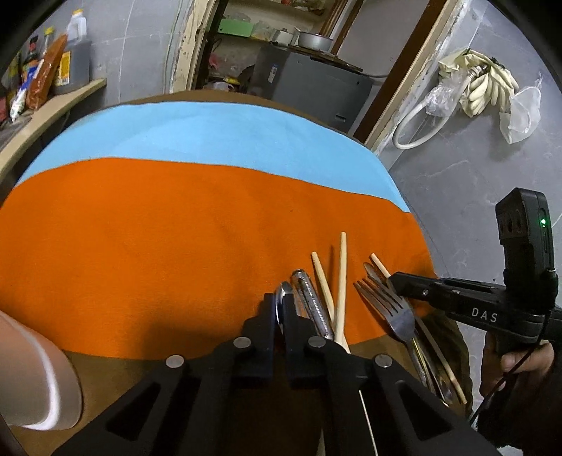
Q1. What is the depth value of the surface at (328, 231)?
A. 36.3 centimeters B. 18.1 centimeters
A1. B

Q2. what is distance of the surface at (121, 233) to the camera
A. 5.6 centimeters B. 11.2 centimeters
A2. B

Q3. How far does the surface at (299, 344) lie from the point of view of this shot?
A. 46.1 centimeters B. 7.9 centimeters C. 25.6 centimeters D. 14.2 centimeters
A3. B

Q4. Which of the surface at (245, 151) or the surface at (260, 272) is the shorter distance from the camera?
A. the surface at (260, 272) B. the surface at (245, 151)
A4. A

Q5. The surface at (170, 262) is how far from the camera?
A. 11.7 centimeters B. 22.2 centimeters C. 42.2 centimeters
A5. A

